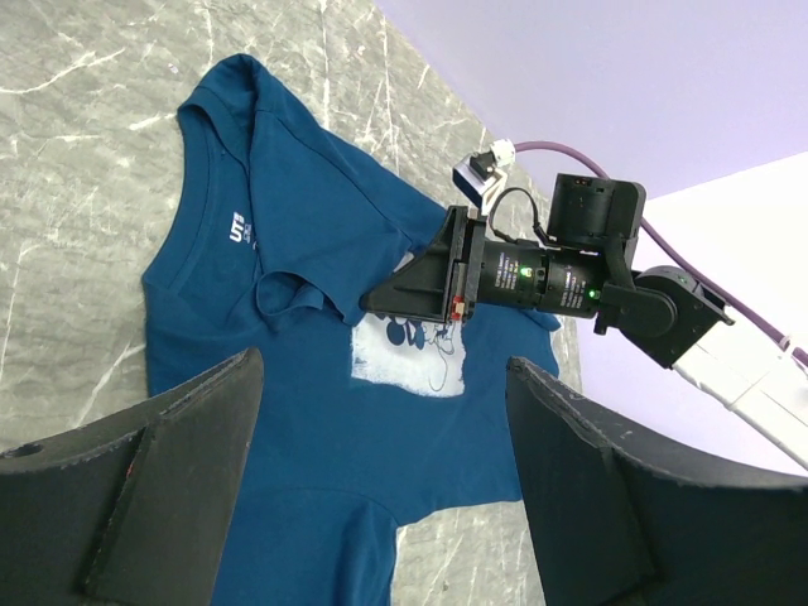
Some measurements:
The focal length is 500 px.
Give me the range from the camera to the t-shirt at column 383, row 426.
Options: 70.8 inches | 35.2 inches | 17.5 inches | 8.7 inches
17.5 inches
